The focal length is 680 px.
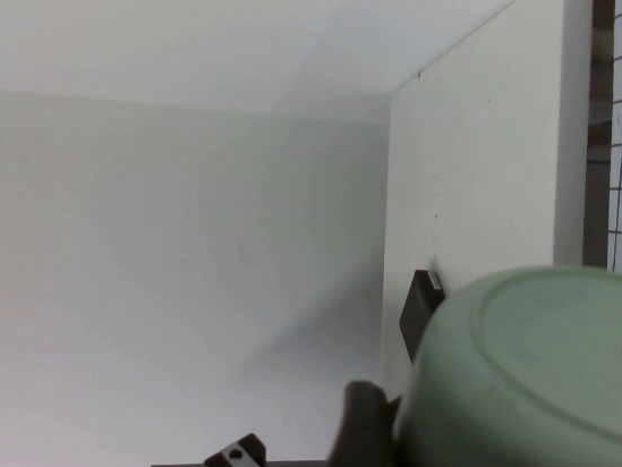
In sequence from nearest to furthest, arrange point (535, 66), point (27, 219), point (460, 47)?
point (535, 66) < point (460, 47) < point (27, 219)

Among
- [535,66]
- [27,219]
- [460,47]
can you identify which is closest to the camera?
[535,66]

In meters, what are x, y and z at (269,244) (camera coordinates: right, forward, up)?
(-0.076, 1.243, -0.020)

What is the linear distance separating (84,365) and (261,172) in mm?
455

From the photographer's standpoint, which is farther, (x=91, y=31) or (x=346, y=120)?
(x=346, y=120)

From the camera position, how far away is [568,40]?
678mm

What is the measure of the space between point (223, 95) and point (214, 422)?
22.28 inches

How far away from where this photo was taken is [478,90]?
0.87 m

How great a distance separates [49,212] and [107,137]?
6.40 inches

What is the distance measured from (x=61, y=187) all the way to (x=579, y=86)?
85.0cm

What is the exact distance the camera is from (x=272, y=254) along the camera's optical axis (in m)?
1.24

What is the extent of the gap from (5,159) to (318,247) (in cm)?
56.2

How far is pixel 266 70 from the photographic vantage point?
1.03m

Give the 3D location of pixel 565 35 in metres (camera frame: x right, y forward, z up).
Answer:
(0.247, 0.679, 0.192)

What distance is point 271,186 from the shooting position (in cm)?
125.2

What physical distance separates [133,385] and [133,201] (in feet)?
1.05

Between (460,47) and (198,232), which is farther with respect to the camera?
(198,232)

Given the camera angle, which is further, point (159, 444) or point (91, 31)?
point (159, 444)

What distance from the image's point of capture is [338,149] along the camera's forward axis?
4.203ft

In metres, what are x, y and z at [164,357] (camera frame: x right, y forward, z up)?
(-0.254, 1.187, -0.217)

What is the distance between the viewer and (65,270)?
116.5 cm

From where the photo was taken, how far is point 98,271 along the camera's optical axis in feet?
3.86

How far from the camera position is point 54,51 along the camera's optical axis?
0.97m
